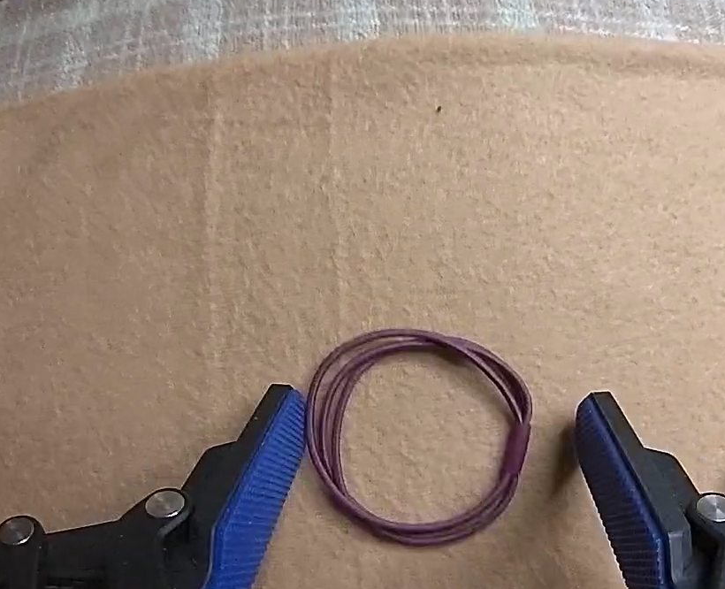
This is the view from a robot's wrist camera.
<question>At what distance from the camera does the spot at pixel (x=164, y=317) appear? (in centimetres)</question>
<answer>13</answer>
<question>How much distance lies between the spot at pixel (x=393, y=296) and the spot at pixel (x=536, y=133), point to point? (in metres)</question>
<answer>0.06</answer>
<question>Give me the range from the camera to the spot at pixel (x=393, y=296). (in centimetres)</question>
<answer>13</answer>
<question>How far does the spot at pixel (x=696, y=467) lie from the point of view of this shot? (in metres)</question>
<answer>0.12</answer>
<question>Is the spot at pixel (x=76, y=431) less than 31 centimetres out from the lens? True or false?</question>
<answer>True.</answer>
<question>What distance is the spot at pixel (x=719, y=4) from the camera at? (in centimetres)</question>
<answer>14</answer>
